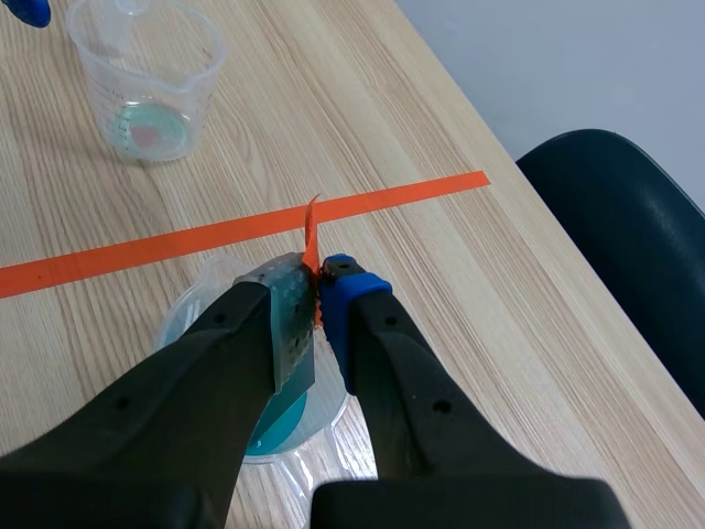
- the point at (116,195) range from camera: 31 cm.
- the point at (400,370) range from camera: 8 cm.
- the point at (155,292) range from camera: 28 cm.
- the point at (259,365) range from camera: 10 cm.
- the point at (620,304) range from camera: 49 cm.
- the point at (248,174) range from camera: 36 cm.
